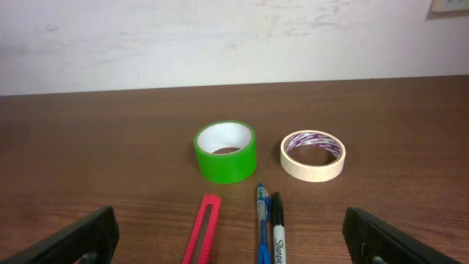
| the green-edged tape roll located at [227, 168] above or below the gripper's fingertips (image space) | above |
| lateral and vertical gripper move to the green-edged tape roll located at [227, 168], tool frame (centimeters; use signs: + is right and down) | [-1, 11] |
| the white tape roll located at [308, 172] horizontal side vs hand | right |
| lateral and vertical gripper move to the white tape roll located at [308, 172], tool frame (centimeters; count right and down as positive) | [10, 11] |
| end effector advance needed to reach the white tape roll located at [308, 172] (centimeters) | 20 |
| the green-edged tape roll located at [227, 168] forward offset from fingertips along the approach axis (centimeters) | 20 |
